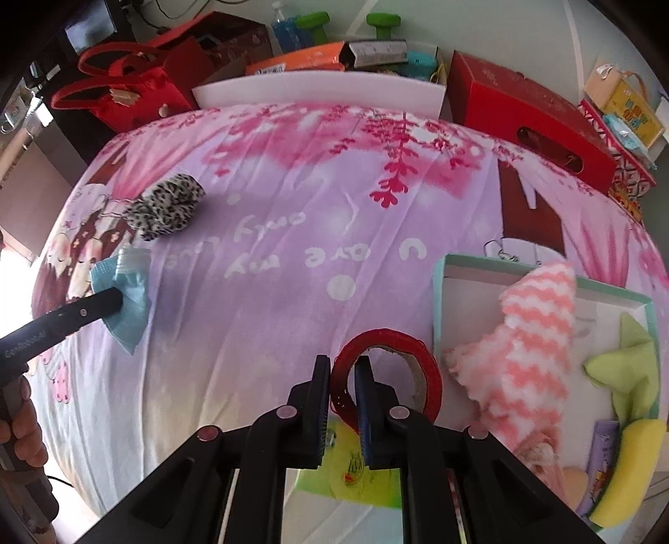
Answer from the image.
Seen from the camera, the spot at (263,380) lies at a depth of 15.4 cm.
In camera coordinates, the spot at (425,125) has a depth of 24.2 cm.
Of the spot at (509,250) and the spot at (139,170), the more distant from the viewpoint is the spot at (139,170).
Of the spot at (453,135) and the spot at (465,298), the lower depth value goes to the spot at (465,298).
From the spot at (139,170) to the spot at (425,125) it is 38.3 cm.
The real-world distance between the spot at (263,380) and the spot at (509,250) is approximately 21.4 cm.
